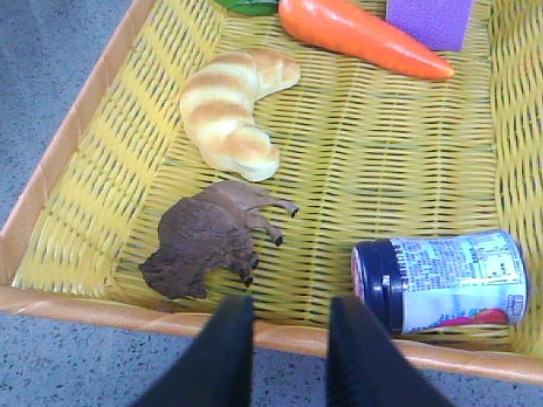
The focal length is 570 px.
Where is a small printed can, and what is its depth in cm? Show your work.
Position in the image: (420, 284)
Opposite edges: (436, 239), (444, 325)
Apparent size = √((444 - 436)² + (325 - 239)²) = 86 px
Actual size ≈ 4.2 cm
Distance from the camera = focal length · actual size / apparent size = 570 · 4.2 / 86 = 27.8 cm
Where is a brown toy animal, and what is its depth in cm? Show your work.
Position in the image: (205, 229)
Opposite edges: (162, 216), (257, 263)
Apparent size = √((257 - 162)² + (263 - 216)²) = 106 px
Actual size ≈ 6.1 cm
Distance from the camera = focal length · actual size / apparent size = 570 · 6.1 / 106 = 32.8 cm
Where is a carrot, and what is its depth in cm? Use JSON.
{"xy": [316, 15], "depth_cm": 42.9}
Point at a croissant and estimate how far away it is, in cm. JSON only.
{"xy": [220, 94], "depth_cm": 36.5}
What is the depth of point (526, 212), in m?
0.333
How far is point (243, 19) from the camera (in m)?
0.467
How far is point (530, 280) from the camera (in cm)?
30.8
